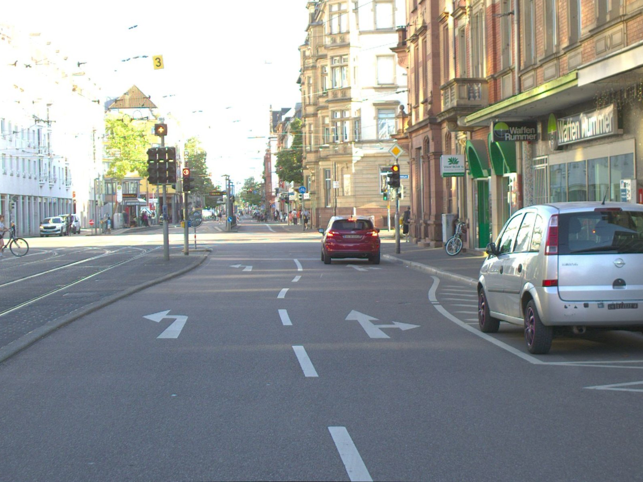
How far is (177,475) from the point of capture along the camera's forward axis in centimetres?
798

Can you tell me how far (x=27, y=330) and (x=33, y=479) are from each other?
9.11 meters

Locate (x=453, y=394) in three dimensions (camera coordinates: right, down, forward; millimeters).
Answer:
(1113, 1289, 11645)

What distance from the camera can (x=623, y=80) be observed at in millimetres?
24407

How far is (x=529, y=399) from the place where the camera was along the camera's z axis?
1133 cm

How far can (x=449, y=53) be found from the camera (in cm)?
5111

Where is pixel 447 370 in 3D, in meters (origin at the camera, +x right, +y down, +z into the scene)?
(1.22, 1.24, 13.30)

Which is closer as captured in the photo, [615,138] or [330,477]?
[330,477]

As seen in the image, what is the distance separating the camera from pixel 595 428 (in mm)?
9938

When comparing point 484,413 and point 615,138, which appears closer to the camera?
point 484,413

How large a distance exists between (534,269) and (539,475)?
7.23 m

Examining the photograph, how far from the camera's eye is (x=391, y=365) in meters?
13.8

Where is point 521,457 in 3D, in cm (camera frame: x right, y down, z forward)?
(125, 135, 868)

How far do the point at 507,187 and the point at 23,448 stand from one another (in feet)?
105

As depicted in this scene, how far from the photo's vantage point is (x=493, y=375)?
42.5 ft

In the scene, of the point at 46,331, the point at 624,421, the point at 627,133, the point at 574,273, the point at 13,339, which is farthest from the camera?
the point at 627,133

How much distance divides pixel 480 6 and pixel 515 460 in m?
36.0

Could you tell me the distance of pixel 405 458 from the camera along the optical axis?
8.59 meters

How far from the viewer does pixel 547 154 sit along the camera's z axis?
34053 millimetres

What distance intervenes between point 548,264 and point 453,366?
1892mm

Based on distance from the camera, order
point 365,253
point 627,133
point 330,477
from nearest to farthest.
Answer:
point 330,477 → point 627,133 → point 365,253

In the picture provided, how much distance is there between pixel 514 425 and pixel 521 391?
1938 mm

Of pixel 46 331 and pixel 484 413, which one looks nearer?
pixel 484 413
